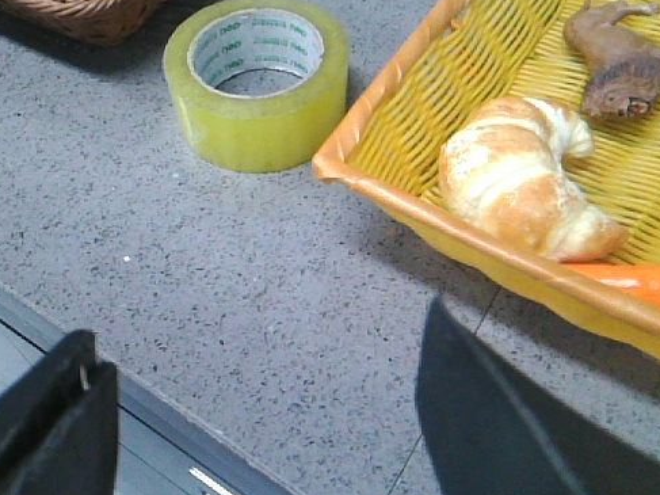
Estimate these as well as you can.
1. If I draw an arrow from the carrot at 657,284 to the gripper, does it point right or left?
left
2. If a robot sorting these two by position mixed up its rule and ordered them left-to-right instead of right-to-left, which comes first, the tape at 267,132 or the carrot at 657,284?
the tape
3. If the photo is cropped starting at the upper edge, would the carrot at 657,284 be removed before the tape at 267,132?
no
